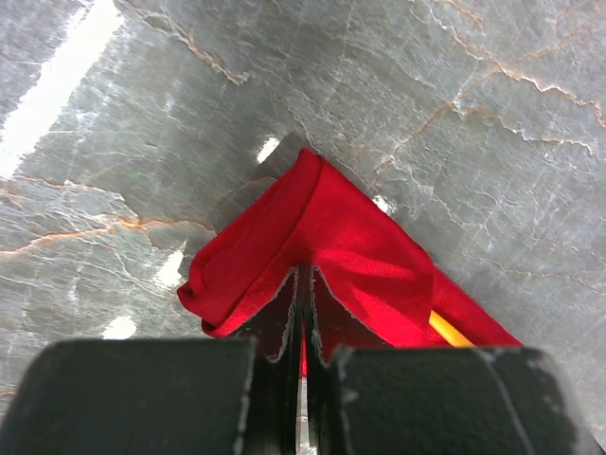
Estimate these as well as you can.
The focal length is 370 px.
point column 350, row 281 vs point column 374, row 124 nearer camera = point column 374, row 124
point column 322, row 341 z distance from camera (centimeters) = 8
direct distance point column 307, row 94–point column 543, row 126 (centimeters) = 12
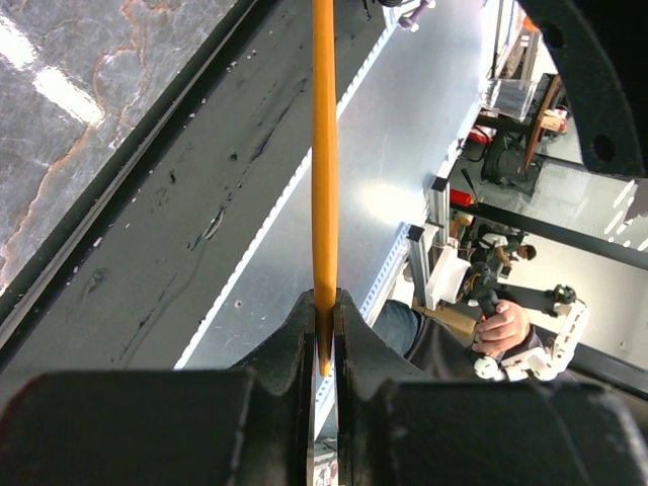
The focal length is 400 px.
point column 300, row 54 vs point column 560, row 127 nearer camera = point column 300, row 54
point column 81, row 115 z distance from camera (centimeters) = 18
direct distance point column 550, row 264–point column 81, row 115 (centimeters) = 434
